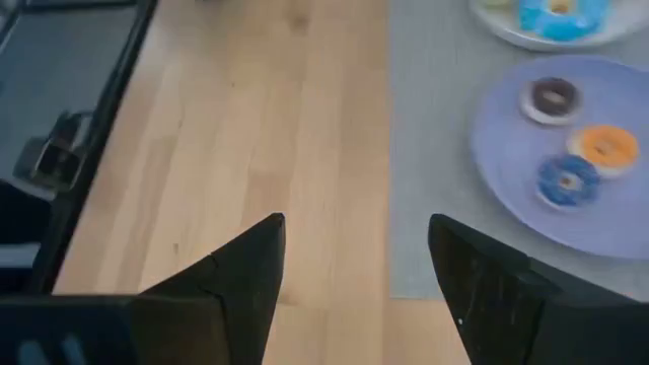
To line up with the gripper, should the lilac plate seen at (602,229) travel right or left across the picture?
Options: right | left
=> left
Please indicate whether the blue donut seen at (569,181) is to the left or right of the robot's gripper in the image.
Options: left | right
=> right
